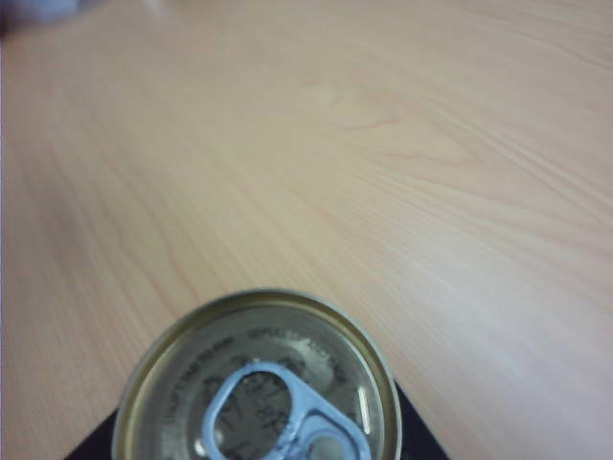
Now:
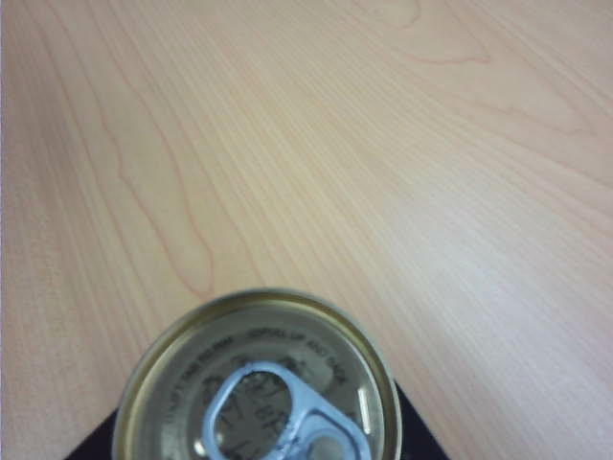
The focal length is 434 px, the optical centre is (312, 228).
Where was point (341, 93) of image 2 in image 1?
[287, 161]
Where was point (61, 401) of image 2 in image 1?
[88, 416]
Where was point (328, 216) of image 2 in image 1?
[283, 252]
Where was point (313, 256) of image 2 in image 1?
[274, 283]
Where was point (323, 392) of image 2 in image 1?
moved
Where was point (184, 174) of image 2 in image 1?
[170, 238]
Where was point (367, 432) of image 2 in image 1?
moved
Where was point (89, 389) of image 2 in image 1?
[109, 404]
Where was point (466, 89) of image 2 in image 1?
[383, 145]
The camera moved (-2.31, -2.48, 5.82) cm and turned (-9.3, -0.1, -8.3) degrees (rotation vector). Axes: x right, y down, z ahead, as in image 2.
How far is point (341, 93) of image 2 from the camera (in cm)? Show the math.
Same point in image 1: (287, 161)
Lens distortion: small
Corrected for the turn = (287, 161) rotated by (9.3, 0.1, 8.3) degrees = (302, 84)
Shift in x = 302 - 341 = -39 px
Pixels from centre = 302 - 312 = -10 px
Depth = (focal length * move right - pixels from centre * move ahead) / shift = (434 * (-2.31) - (-10) * 5.82) / (-39) = (-1002.54 - (-58.2)) / (-39) = -944.34 / (-39) = 24.2 cm
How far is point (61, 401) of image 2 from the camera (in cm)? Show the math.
Same point in image 1: (88, 416)
Lens distortion: small
Corrected for the turn = (88, 416) rotated by (9.3, 0.1, 8.3) degrees = (81, 306)
Shift in y = 306 - 401 = -95 px
Pixels from centre = 306 - 228 = 78 px
Depth = (focal length * move down - pixels from centre * move ahead) / shift = (434 * (-2.48) - 78 * 5.82) / (-95) = (-1076.32 - 453.96) / (-95) = -1530.28 / (-95) = 16.1 cm
